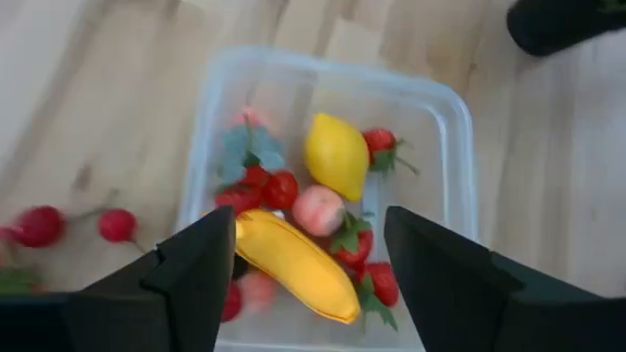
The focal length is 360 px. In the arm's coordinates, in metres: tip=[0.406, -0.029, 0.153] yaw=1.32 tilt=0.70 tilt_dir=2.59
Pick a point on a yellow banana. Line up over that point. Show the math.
Yellow banana: pixel (293, 265)
Going straight down, the gripper lands at: (253, 248)
Gap right in the image ≈ 0.025 m
Gap up in the image ≈ -0.009 m
Image right, in the arm's axes = (cos(yaw), sin(yaw)) = (cos(1.32), sin(1.32)) = (0.248, 0.969)
Image up, in the arm's axes = (-sin(yaw), cos(yaw)) = (-0.969, 0.248)
Move = gap right × image right + gap up × image up = 0.025 × (0.248, 0.969) + (-0.009) × (-0.969, 0.248) = (0.015, 0.022) m
Goal = tip + move = (0.406, -0.029) + (0.015, 0.022) = (0.421, -0.007) m
Length of the move = √(0.015² + 0.022²) = 0.027 m
Lined up already (within 0.02 m)? 0.027 ≥ 0.02, so no
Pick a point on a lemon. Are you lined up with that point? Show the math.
Lemon: pixel (337, 155)
Going straight down, the gripper lands at: (253, 248)
Gap right in the image ≈ 0.053 m
Gap up in the image ≈ 0.060 m
Image right, in the arm's axes = (cos(yaw), sin(yaw)) = (cos(1.32), sin(1.32)) = (0.248, 0.969)
Image up, in the arm's axes = (-sin(yaw), cos(yaw)) = (-0.969, 0.248)
Move = gap right × image right + gap up × image up = 0.053 × (0.248, 0.969) + 0.060 × (-0.969, 0.248) = (-0.045, 0.066) m
Goal = tip + move = (0.406, -0.029) + (-0.045, 0.066) = (0.361, 0.037) m
Length of the move = √((-0.045)² + 0.066²) = 0.080 m
Lined up (within 0.02 m)? 0.080 ≥ 0.02, so no
